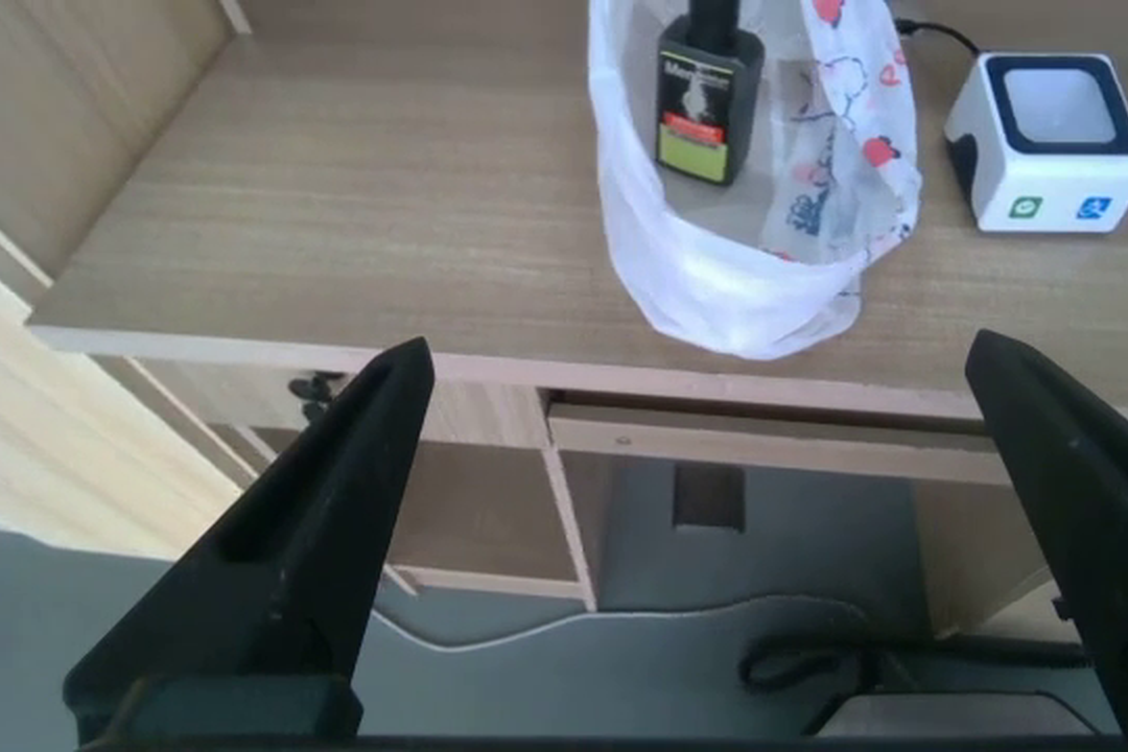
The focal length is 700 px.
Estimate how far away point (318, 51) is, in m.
0.59
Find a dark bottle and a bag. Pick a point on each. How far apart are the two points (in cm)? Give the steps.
Dark bottle: pixel (709, 53), depth: about 41.2 cm
Bag: pixel (742, 257), depth: about 33.2 cm
Difference across the image: about 13.8 cm
Depth difference = 41.2 - 33.2 = 8.0 cm
Distance = sqrt(difference across the image^2 + depth difference^2) = sqrt(13.8^2 + 8.0^2) = 16.0 cm
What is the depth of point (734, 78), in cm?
41.6
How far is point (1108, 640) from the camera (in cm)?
8.9
